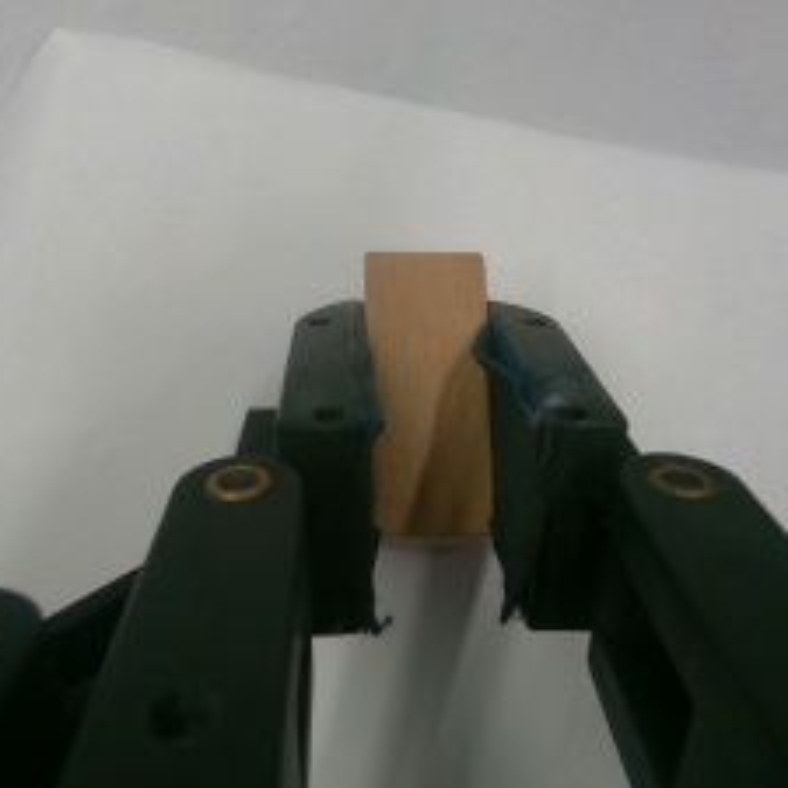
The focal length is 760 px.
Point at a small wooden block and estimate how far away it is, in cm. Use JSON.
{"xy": [425, 288], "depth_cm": 10.3}
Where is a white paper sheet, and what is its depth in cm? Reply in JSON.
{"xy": [197, 183], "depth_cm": 12.2}
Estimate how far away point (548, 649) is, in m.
0.11
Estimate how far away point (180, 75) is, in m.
0.13
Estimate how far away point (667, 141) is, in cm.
12.4
